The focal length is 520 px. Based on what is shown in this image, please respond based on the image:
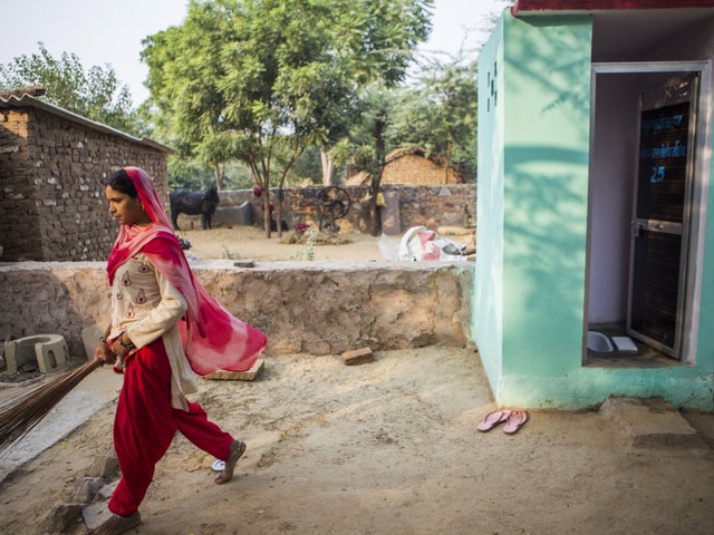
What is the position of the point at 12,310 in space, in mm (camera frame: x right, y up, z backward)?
(-2883, -360, -4372)

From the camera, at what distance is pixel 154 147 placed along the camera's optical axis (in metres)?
9.83

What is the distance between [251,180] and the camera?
3358 centimetres

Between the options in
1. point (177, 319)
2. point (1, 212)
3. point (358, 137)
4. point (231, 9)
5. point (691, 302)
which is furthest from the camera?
point (358, 137)

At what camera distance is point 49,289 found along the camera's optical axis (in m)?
4.32

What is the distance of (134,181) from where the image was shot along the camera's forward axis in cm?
207

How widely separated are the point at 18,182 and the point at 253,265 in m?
3.47

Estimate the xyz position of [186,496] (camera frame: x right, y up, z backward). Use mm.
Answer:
(-779, -1049, -2393)

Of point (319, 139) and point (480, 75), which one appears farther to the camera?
point (319, 139)

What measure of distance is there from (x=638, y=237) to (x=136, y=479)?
3.44 m

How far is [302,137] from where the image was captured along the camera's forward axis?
1353cm

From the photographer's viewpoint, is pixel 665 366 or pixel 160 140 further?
pixel 160 140

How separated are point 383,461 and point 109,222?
664 centimetres

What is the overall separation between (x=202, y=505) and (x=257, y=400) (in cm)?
120

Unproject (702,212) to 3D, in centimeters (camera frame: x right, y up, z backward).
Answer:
(188, 30, -287)

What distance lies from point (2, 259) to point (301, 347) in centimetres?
405

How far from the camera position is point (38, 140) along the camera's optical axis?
5922 millimetres

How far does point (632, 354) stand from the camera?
10.8ft

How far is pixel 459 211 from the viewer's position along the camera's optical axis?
638 inches

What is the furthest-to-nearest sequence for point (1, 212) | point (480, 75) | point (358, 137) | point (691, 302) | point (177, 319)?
point (358, 137) → point (1, 212) → point (480, 75) → point (691, 302) → point (177, 319)

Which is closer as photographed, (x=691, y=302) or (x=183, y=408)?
(x=183, y=408)

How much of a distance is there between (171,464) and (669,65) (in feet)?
11.1

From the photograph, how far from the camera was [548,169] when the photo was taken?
9.46 ft
